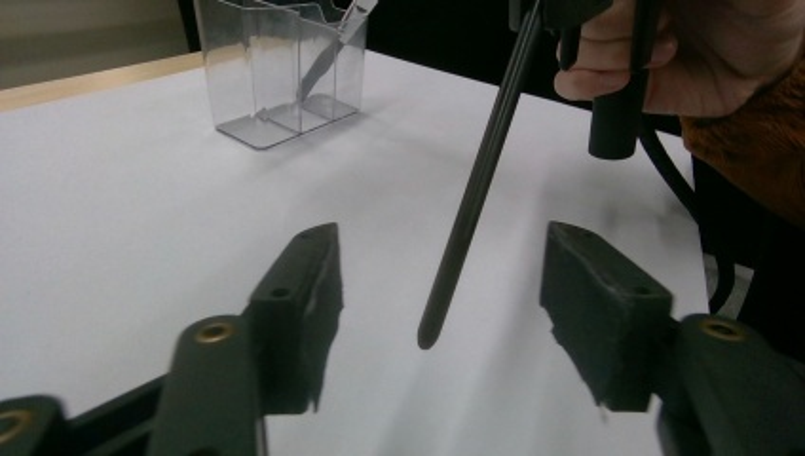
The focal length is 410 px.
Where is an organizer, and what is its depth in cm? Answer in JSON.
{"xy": [283, 50], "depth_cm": 29.2}
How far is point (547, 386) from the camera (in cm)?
18.8
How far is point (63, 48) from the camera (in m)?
1.22
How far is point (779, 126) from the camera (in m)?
0.24
